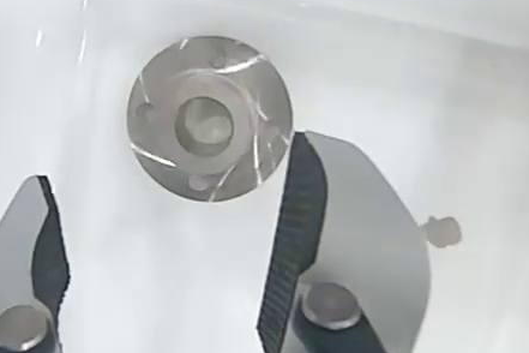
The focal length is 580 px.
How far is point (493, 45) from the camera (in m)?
0.188
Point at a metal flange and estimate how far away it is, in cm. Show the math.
Position in the image: (211, 119)
Opposite edges: (127, 118), (292, 118)
Span in the image = 292 - 127 = 165 px
True span ≈ 5.7 cm
Depth = focal length × true span / span in the image = 580 × 5.7 / 165 = 20.0 cm
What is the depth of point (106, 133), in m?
0.215
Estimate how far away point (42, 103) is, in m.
0.216
